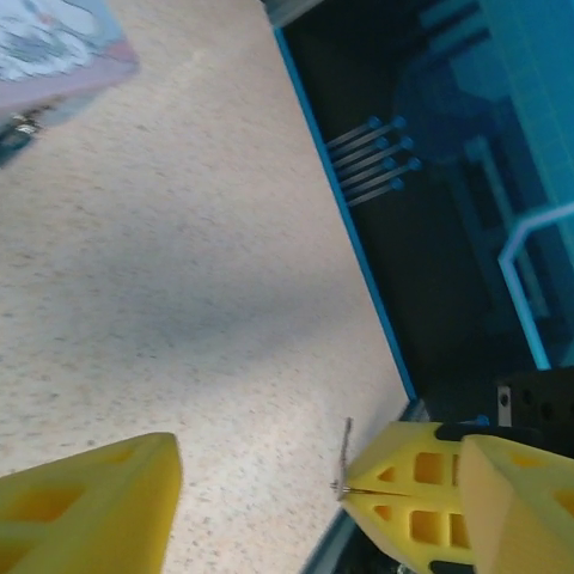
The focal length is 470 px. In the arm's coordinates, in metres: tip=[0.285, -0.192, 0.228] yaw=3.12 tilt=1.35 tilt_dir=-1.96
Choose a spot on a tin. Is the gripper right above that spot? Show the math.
Tin: at (12, 53)
Spot straight below the gripper: left of the picture
Offset right in the picture ~ -0.072 m (as if seen from straight overhead; perspective puts the point's pixel right of the landing spot)
Offset up in the picture ~ 0.203 m
Picture right, in the arm's axes = (cos(yaw), sin(yaw)) = (cos(3.12), sin(3.12)) = (-1.000, 0.022)
Picture up, in the arm's axes = (-sin(yaw), cos(yaw)) = (-0.022, -1.000)
Move = offset right * picture right + offset up * picture up = -0.072 * (-1.000, 0.022) + 0.203 * (-0.022, -1.000) = (0.068, -0.205) m
Target = tip + move = (0.285, -0.192) + (0.068, -0.205) = (0.353, -0.397) m
Length of the move = sqrt(0.068**2 + (-0.205)**2) = 0.216 m
Lined up (within 0.02 m)? 0.216 >= 0.02, so no
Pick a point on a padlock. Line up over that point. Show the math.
Padlock: at (4, 145)
Spot straight below the gripper: left of the picture
Offset right in the picture ~ -0.046 m (as if seen from straight overhead; perspective puts the point's pixel right of the landing spot)
Offset up in the picture ~ 0.198 m
Picture right, in the arm's axes = (cos(yaw), sin(yaw)) = (cos(3.12), sin(3.12)) = (-1.000, 0.022)
Picture up, in the arm's axes = (-sin(yaw), cos(yaw)) = (-0.022, -1.000)
Move = offset right * picture right + offset up * picture up = -0.046 * (-1.000, 0.022) + 0.198 * (-0.022, -1.000) = (0.042, -0.199) m
Target = tip + move = (0.285, -0.192) + (0.042, -0.199) = (0.327, -0.391) m
Length of the move = sqrt(0.042**2 + (-0.199)**2) = 0.203 m
Lined up before the move (within 0.02 m)? 0.203 >= 0.02, so no
